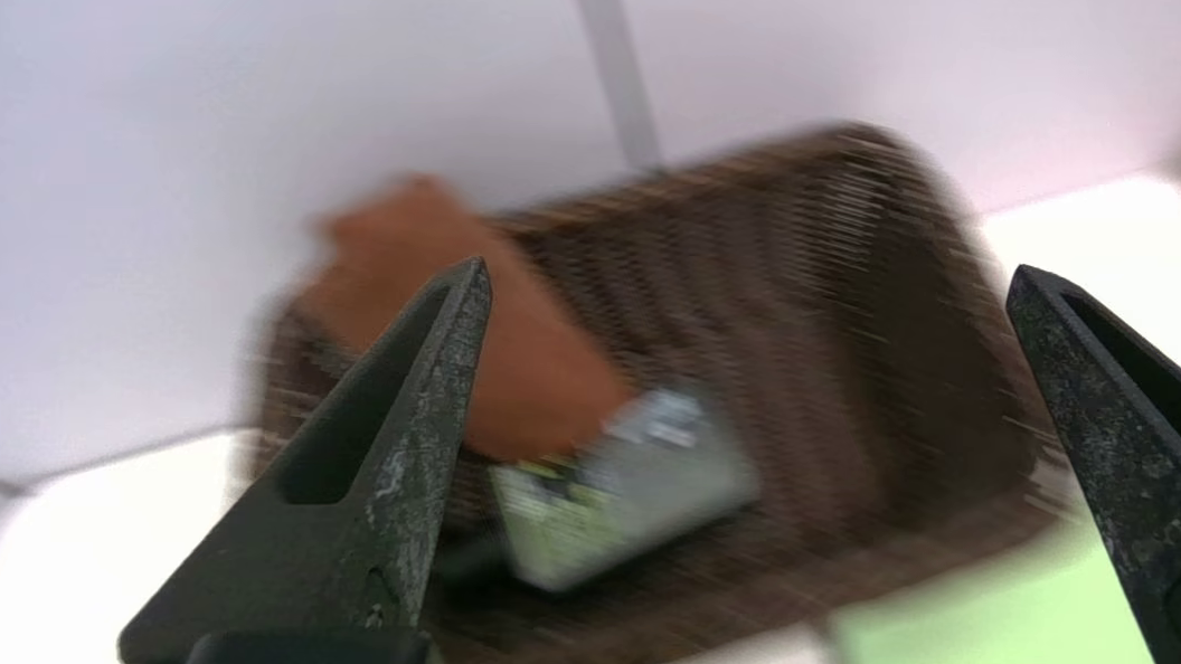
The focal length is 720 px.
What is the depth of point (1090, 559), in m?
0.304
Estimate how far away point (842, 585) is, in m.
0.231
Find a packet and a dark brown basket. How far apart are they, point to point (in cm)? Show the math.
Packet: at (627, 480), depth ≈ 31.4 cm
Dark brown basket: at (852, 344), depth ≈ 36.4 cm
Difference in the image plane ≈ 12.2 cm
Depth difference = 36.4 − 31.4 = 5.0 cm
Total distance = √(difference in the image plane² + depth difference²) = √(12.2² + 5.0²) = 13.2 cm
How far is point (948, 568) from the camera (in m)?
0.230
